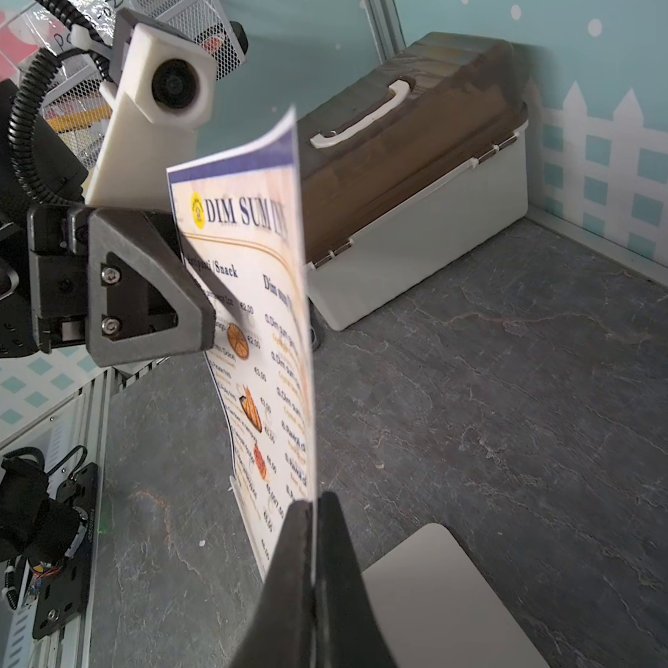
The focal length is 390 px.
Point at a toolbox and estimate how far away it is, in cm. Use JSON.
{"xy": [414, 144], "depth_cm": 44.0}
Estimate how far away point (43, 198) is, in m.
0.207
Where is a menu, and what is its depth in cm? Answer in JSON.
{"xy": [235, 192], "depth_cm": 11.8}
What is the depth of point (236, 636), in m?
0.374
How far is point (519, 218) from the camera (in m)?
0.534
